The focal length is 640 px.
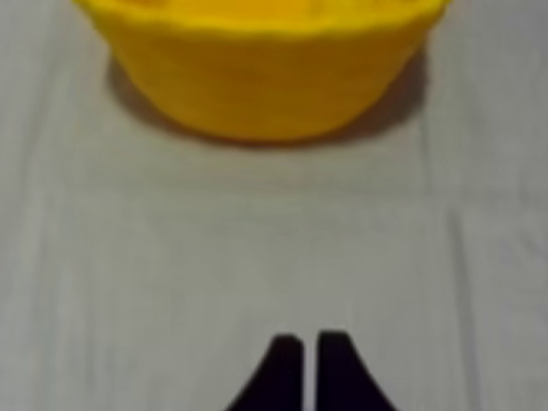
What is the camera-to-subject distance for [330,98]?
0.295 meters

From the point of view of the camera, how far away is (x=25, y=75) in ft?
1.189

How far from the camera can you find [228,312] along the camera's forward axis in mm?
293

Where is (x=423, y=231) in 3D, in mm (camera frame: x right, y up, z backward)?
(74, -13, -314)

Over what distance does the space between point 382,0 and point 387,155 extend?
0.095 m

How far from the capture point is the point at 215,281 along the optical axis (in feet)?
0.985

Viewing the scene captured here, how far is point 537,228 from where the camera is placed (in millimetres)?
316

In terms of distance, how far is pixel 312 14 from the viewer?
37.8cm

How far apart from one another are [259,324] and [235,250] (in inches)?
1.55

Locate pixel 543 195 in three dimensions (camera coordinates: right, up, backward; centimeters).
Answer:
(14.5, 0.6, -32.6)

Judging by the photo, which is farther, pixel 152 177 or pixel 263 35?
pixel 152 177

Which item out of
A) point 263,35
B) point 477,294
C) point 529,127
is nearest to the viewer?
point 263,35

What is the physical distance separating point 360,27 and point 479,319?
0.148m

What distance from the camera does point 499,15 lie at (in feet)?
1.287

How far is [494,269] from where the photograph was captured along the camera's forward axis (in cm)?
30.4

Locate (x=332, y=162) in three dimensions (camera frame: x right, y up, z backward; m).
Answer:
(0.030, 0.022, -0.333)

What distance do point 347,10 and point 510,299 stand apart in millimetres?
191

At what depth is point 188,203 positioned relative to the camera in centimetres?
32.0

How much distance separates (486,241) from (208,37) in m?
0.171

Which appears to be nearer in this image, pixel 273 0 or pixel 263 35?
pixel 263 35

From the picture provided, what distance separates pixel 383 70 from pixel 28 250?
19.3cm

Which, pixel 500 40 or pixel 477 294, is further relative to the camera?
pixel 500 40

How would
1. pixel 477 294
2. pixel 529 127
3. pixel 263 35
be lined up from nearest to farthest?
1. pixel 263 35
2. pixel 477 294
3. pixel 529 127
